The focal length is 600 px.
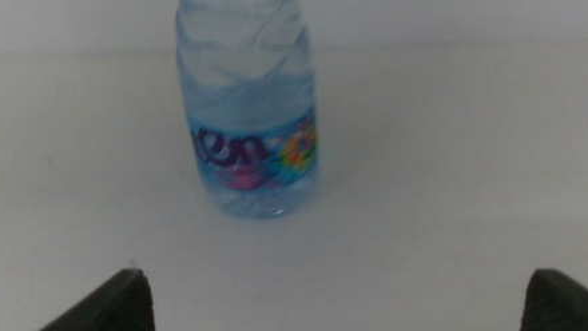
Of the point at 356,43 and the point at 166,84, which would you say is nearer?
the point at 166,84

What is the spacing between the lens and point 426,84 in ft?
1.433

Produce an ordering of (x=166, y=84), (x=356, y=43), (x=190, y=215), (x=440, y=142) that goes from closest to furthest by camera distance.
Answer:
(x=190, y=215) < (x=440, y=142) < (x=166, y=84) < (x=356, y=43)

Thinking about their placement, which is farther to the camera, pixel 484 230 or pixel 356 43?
pixel 356 43

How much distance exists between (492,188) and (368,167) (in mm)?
72

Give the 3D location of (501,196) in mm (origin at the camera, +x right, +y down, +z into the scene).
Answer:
(116, 18, 337)

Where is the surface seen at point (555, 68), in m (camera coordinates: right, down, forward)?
(0.196, -0.073, 0.450)

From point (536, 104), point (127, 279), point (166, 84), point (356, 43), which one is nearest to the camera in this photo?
point (127, 279)

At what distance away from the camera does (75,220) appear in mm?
333

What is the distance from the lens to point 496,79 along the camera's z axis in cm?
44.1

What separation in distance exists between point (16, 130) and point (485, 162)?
305 mm

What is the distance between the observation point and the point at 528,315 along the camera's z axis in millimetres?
114

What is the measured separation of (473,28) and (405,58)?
0.060 meters

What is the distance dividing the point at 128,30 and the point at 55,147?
140mm

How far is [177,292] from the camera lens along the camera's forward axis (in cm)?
28.9

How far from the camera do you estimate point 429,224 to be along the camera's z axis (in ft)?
1.053

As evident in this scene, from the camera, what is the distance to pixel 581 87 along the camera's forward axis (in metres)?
0.427

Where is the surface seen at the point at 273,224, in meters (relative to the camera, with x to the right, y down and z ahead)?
(-0.011, 0.032, 0.324)

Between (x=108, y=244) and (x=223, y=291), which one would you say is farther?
(x=108, y=244)

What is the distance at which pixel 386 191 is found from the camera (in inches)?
13.53

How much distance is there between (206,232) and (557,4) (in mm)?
328

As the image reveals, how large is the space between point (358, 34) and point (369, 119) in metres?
0.109

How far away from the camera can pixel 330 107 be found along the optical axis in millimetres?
416
